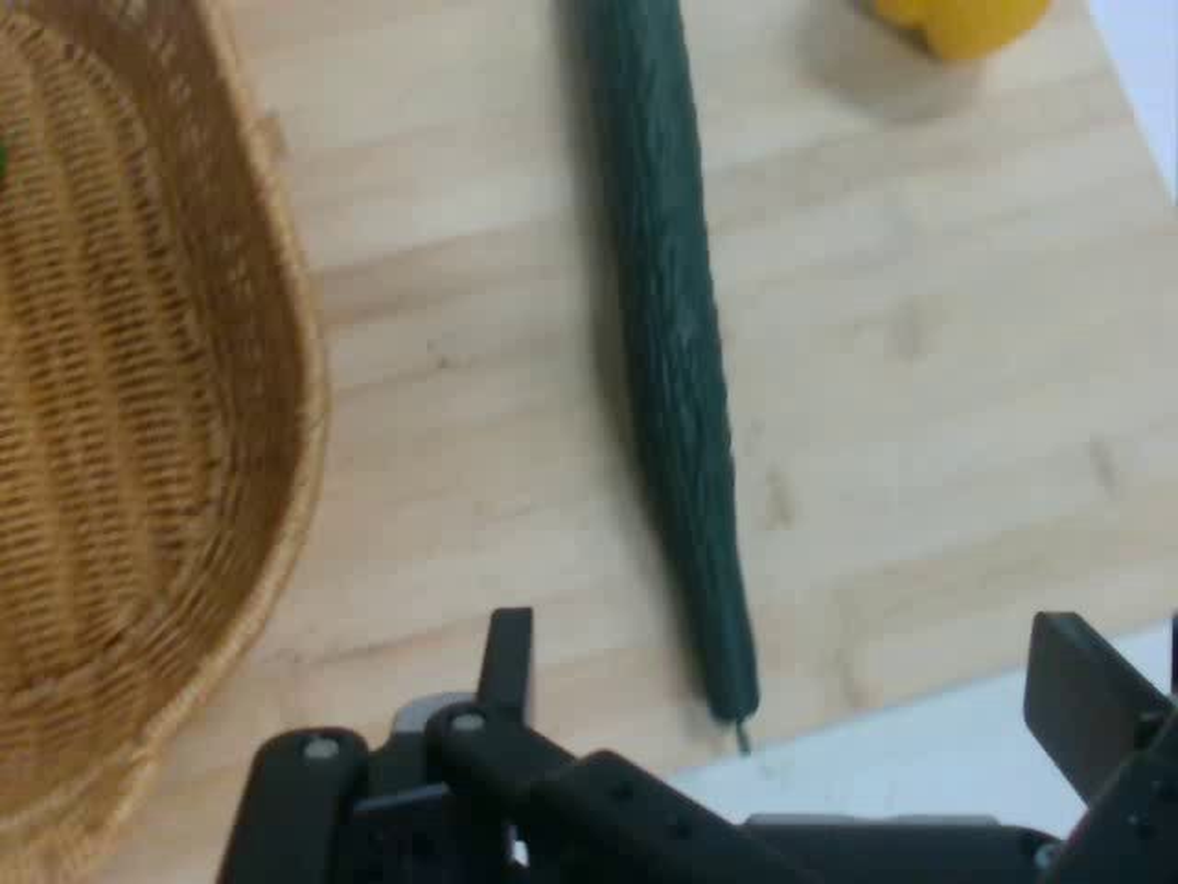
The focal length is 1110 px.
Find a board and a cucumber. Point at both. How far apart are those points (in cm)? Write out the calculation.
Board: at (461, 369), depth ≈ 42.3 cm
Cucumber: at (670, 330), depth ≈ 39.8 cm
Offset in the image plane ≈ 7.9 cm
Depth offset = 42.3 − 39.8 = 2.5 cm
Total distance = √(offset in the image plane² + depth offset²) = √(7.9² + 2.5²) = 8.3 cm
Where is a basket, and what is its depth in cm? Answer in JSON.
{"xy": [184, 461], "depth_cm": 40.4}
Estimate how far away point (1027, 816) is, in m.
0.398
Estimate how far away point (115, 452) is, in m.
0.404
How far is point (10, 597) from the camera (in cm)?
39.2
